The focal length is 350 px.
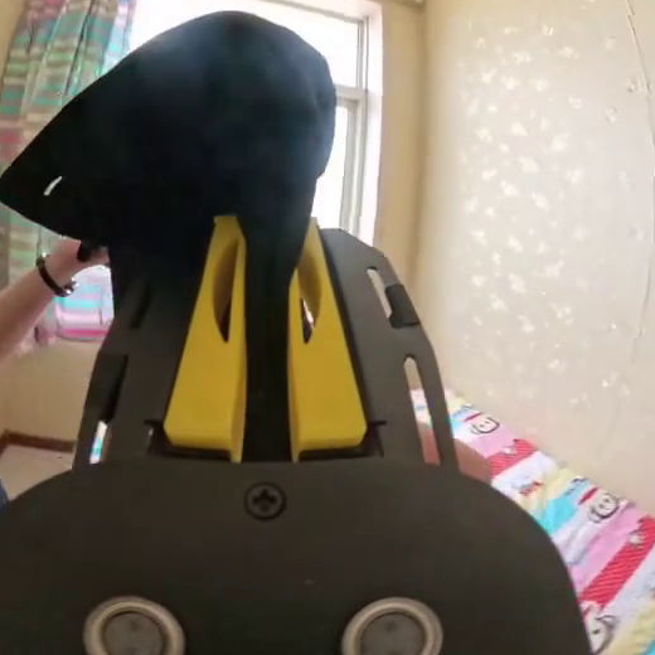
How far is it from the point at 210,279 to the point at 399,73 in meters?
2.087

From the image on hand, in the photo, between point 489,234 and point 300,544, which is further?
point 489,234

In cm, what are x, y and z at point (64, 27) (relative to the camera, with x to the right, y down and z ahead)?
(-98.7, -109.2, 74.0)

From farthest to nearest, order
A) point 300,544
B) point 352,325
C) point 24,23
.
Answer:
point 24,23
point 352,325
point 300,544

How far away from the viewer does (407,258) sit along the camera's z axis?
6.140 feet

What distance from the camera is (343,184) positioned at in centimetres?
172.8

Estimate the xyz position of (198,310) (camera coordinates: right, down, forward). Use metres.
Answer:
(-0.031, -0.003, 0.082)

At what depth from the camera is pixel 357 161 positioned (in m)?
1.730

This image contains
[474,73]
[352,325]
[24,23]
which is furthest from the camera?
[474,73]

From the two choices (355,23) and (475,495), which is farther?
(355,23)

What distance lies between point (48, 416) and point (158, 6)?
2.093 m

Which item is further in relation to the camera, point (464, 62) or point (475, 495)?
point (464, 62)

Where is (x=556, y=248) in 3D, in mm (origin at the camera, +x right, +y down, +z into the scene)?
(855, -233, 1159)

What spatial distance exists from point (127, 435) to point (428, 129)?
2.050 metres

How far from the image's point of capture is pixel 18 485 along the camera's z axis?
1208 mm

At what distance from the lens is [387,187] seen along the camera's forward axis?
5.699 feet

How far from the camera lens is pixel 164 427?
2.51 inches

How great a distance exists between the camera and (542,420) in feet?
4.101

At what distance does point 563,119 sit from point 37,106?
1956 mm

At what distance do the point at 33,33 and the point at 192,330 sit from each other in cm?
173.9

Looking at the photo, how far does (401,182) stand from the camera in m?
1.763

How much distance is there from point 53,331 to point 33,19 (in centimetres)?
133.6

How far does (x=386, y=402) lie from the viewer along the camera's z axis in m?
0.074
